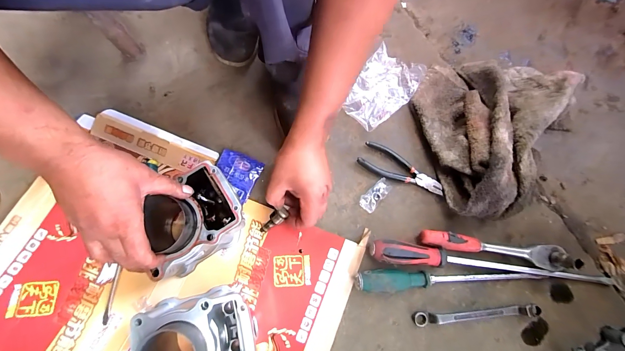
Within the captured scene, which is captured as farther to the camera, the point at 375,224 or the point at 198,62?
the point at 198,62

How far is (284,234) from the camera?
0.444 meters

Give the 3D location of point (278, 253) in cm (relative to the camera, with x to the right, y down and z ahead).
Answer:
(-5.5, 12.5, 44.0)

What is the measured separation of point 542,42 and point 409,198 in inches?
17.82

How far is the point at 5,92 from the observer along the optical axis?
220 mm

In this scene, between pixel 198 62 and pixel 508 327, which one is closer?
pixel 508 327

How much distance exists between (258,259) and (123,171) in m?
0.230

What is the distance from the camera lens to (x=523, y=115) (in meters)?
0.439

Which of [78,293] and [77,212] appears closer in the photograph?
[77,212]

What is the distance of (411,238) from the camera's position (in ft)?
1.484

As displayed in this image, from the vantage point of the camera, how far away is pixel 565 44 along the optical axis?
56.3 cm

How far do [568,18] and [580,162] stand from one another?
314 mm

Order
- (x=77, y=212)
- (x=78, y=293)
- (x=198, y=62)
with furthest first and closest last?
(x=198, y=62), (x=78, y=293), (x=77, y=212)

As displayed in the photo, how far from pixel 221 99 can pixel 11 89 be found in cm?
29.4

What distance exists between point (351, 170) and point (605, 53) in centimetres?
60.3

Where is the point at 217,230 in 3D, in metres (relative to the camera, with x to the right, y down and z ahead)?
(-0.127, 0.074, 0.368)

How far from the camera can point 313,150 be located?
368 mm

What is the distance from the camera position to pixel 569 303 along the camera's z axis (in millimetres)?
448

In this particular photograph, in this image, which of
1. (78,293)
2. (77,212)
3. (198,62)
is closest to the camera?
(77,212)

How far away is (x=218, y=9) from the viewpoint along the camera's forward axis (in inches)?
19.19

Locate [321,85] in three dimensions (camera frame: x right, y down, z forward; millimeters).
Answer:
(11, -107, 324)

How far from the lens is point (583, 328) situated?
44.5cm

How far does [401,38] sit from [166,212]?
0.531 meters
